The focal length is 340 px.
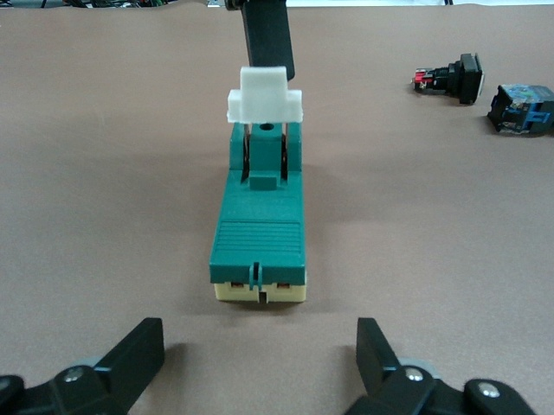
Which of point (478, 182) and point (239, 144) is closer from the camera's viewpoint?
point (239, 144)

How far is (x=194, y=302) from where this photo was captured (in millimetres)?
166

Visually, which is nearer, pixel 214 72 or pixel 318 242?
pixel 318 242

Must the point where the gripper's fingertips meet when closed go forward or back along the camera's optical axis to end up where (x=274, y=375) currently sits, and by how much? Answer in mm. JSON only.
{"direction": "back", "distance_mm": 24}

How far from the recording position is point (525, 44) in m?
0.475

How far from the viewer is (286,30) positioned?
0.631ft

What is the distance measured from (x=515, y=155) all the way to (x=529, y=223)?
0.084m

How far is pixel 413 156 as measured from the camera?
26.4 cm

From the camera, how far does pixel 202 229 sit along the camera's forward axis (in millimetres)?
203

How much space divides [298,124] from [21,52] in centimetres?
45.4

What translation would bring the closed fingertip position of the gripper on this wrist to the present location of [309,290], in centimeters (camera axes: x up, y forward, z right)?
(2.2, 0.7, 2.5)

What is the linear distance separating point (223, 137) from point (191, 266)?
0.444 ft

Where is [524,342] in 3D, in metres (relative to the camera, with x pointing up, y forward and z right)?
(-0.060, 0.151, 0.111)

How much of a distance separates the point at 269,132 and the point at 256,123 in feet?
0.038

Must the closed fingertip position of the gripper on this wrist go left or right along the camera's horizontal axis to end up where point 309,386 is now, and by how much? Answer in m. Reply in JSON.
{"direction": "right", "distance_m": 0.023}

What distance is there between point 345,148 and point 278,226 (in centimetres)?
13.3

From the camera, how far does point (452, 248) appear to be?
0.193 metres

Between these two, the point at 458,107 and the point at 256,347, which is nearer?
the point at 256,347

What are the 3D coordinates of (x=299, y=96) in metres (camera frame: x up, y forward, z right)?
(0.068, 0.197, 0.011)

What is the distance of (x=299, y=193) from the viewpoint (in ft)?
0.595

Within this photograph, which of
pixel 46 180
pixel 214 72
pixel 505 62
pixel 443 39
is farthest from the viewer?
pixel 443 39

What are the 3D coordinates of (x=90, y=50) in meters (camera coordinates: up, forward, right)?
(0.216, 0.446, -0.254)

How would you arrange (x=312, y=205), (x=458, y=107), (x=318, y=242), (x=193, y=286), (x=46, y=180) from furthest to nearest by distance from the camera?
(x=458, y=107)
(x=46, y=180)
(x=312, y=205)
(x=318, y=242)
(x=193, y=286)

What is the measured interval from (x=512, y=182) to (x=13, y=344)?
31.1cm

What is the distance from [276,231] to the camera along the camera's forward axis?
0.162m

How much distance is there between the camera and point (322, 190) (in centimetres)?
23.1

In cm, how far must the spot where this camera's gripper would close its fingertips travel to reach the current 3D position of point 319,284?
4.0
